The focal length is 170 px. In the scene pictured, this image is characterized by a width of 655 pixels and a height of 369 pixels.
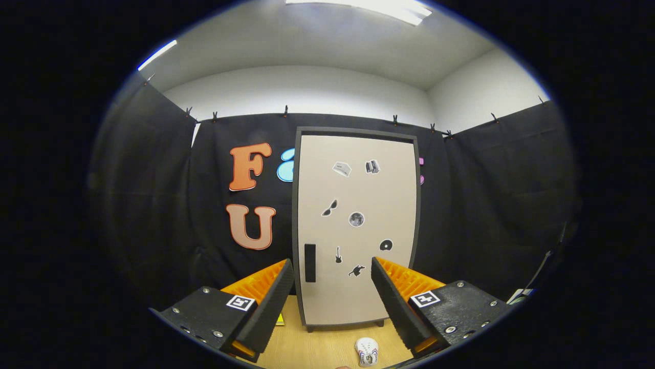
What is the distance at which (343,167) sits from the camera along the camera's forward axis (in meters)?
0.444

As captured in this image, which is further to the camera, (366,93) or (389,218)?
(366,93)

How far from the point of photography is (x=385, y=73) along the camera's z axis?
56.42 inches

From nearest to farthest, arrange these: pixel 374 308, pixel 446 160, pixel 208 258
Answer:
pixel 374 308
pixel 208 258
pixel 446 160

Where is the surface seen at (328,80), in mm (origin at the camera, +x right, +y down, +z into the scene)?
(-33, -1274, 1344)

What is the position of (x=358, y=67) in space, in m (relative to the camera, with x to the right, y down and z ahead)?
(0.302, -1.615, 1.398)

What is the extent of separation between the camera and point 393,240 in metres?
0.443

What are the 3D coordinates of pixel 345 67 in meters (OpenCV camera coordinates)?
(0.156, -1.617, 1.403)

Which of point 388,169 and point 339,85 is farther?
point 339,85

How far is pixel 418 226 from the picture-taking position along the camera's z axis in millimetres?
457

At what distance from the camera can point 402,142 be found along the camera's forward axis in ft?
1.561

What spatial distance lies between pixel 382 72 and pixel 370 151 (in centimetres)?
181.7

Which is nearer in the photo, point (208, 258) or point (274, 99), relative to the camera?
point (208, 258)

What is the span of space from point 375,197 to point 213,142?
107.3 centimetres

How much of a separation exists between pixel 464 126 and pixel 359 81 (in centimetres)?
116.7

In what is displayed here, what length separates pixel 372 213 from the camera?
1.452 ft

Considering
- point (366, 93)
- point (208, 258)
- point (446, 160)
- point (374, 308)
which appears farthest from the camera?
point (366, 93)

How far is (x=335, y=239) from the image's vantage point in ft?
1.397

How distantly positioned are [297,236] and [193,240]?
35.18 inches

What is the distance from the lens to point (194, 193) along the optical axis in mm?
803

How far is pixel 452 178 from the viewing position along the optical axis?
1.056 metres

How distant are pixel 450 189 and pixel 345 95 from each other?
1.331m

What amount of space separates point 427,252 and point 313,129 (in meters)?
1.339
